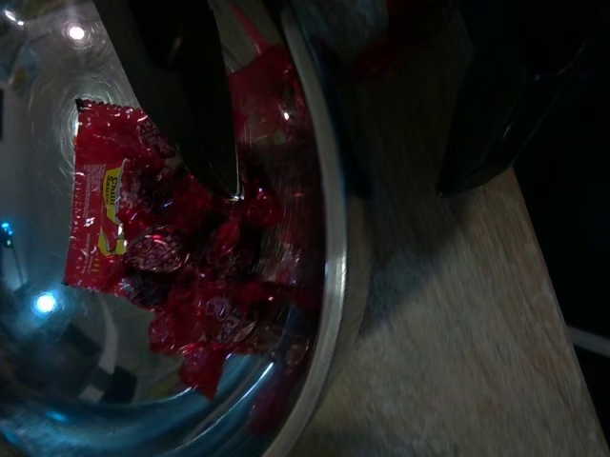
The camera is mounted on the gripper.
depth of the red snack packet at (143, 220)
About 12.1 centimeters.
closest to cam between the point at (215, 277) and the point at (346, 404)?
The point at (215, 277).
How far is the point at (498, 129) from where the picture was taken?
About 7.4 centimeters.
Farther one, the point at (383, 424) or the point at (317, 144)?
The point at (383, 424).
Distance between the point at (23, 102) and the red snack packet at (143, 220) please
About 7.6 centimeters.
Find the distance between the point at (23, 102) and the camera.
About 14.6 centimeters.
